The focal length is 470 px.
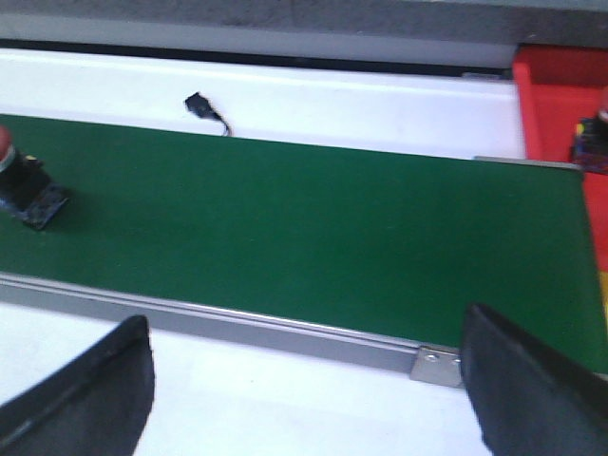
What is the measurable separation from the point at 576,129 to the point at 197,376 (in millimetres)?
378

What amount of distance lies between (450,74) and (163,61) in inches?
13.00

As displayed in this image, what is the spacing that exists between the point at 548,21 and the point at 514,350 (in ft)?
1.405

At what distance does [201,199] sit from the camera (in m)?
0.354

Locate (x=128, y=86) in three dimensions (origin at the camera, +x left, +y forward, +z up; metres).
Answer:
(0.197, 0.539, 0.149)

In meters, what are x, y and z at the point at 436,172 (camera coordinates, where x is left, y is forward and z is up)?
(-0.102, 0.352, 0.034)

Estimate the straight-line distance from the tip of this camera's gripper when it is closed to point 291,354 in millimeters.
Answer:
246

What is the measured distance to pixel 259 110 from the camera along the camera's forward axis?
19.73 inches

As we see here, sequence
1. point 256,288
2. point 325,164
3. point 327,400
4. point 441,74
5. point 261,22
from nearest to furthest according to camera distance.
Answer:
point 256,288 < point 327,400 < point 325,164 < point 261,22 < point 441,74

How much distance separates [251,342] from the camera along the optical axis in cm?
35.2

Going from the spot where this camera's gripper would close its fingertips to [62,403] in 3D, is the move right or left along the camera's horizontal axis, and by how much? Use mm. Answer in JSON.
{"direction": "left", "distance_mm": 42}

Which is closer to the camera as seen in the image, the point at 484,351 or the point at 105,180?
the point at 484,351

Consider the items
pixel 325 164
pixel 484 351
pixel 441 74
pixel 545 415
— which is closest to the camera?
pixel 545 415

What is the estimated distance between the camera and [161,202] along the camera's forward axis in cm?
35.6

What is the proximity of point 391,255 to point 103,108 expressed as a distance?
37.7cm

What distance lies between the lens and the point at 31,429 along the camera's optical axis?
2.72 inches

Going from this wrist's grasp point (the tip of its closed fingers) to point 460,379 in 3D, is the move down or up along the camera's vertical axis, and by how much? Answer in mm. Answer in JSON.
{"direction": "down", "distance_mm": 76}

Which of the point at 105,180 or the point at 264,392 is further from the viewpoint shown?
the point at 105,180

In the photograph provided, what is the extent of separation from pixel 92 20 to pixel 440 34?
37.2 centimetres

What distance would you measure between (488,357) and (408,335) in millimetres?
193

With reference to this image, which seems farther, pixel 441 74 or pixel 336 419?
pixel 441 74

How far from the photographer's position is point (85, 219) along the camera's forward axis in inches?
13.83

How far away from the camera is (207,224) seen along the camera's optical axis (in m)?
0.342

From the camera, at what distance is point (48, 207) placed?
34.8cm

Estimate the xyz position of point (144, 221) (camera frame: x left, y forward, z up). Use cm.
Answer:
(11.5, 34.7, -0.3)

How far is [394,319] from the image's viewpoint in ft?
0.961

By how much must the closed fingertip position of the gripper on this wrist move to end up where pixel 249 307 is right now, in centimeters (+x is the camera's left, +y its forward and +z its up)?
(3.7, 18.7, -2.7)
